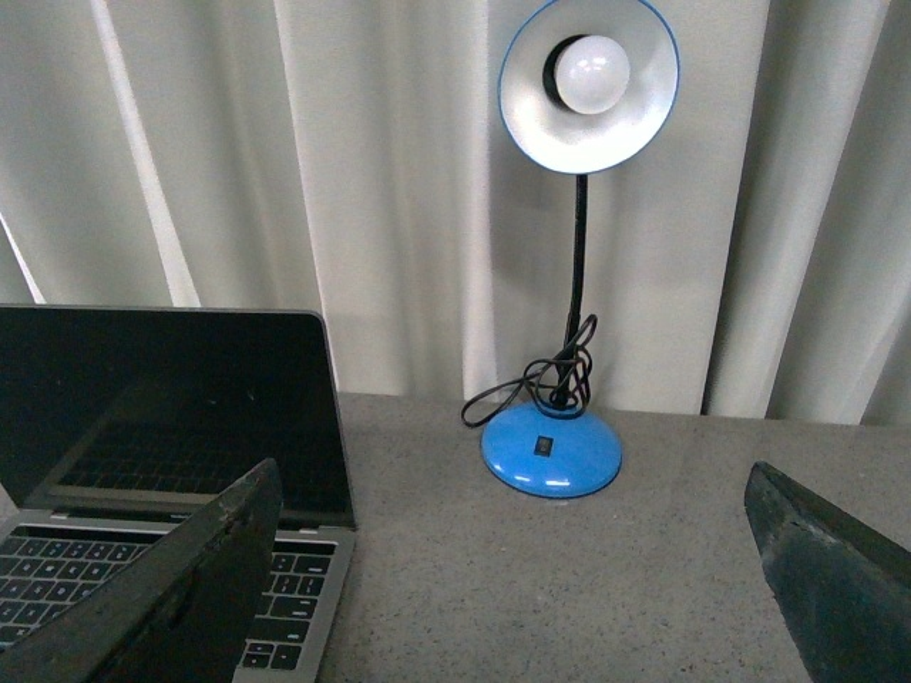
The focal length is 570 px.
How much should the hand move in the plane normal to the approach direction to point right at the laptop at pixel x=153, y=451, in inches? 9.9 to the left / 9.0 down
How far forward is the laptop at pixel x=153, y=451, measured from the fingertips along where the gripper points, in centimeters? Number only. 27.2
